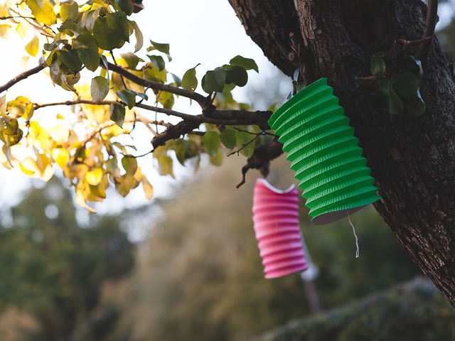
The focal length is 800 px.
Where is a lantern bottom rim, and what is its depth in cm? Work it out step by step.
Location: (335, 215)
Edges: (311, 222), (369, 204)
Size in the image = √((369 - 311)² + (222 - 204)²) = 61 px
True size ≈ 11.9 cm
Depth = focal length × true size / size in the image = 800 × 11.9 / 61 = 156.1 cm
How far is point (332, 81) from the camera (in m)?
1.566
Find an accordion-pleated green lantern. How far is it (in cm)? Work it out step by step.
Location: (324, 153)
Edges: (300, 91), (347, 214)
Size in the image = √((347 - 300)² + (214 - 91)²) = 132 px
True size ≈ 25.3 cm
Depth = focal length × true size / size in the image = 800 × 25.3 / 132 = 153.3 cm
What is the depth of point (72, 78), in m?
1.628
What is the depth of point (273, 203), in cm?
236.2
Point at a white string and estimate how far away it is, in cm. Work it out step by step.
Location: (355, 236)
Edges: (348, 212), (358, 256)
Size in the image = √((358 - 348)² + (256 - 212)²) = 45 px
True size ≈ 9.4 cm
Depth = focal length × true size / size in the image = 800 × 9.4 / 45 = 167.1 cm
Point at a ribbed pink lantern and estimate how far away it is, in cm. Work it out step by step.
Location: (278, 229)
Edges: (266, 180), (286, 275)
Size in the image = √((286 - 266)² + (275 - 180)²) = 97 px
True size ≈ 28.1 cm
Depth = focal length × true size / size in the image = 800 × 28.1 / 97 = 231.8 cm
